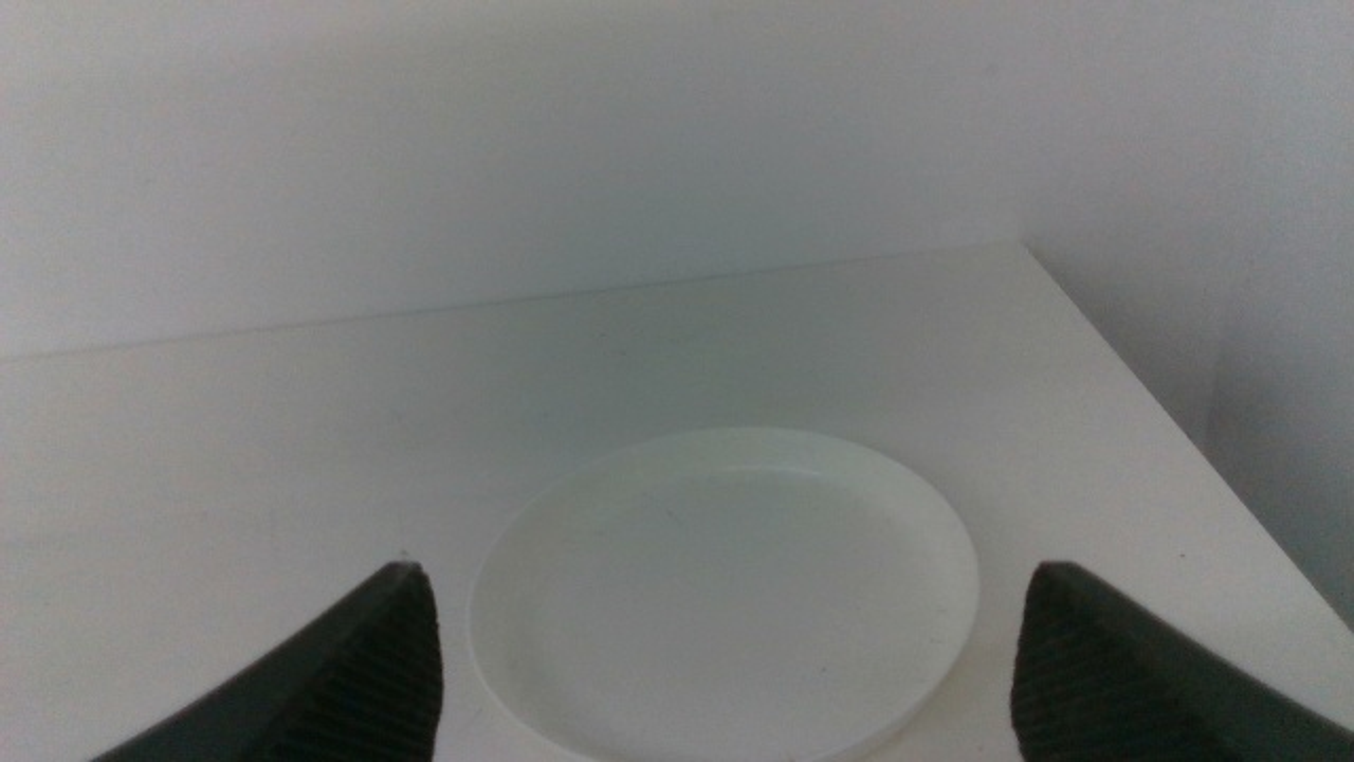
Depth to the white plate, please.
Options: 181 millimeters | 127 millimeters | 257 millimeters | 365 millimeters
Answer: 365 millimeters
